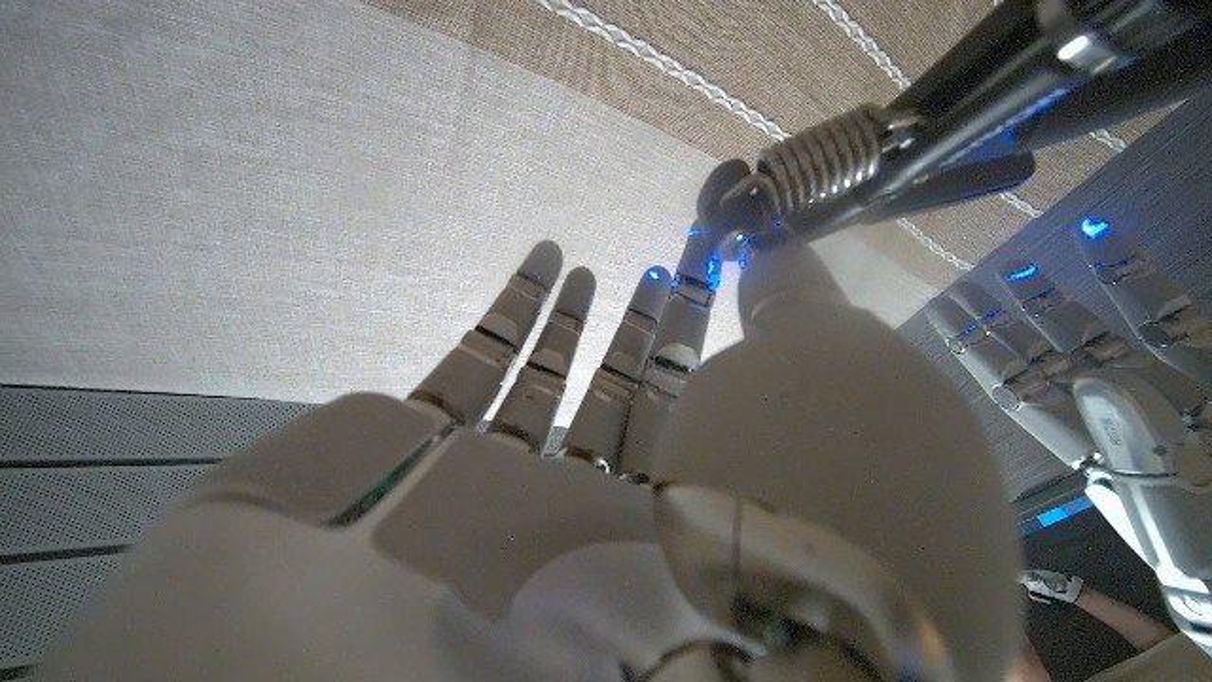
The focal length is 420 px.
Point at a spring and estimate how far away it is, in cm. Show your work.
Location: (809, 167)
Opposite edges: (811, 128), (840, 191)
Apparent size = √((840 − 811)² + (191 − 128)²) = 69 px
Physical size ≈ 1.7 cm
Depth = focal length × physical size ÷ apparent size = 420 × 1.7 ÷ 69 = 10.3 cm
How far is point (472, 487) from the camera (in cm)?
6.1
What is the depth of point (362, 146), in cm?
38.1
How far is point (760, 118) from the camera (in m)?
0.451
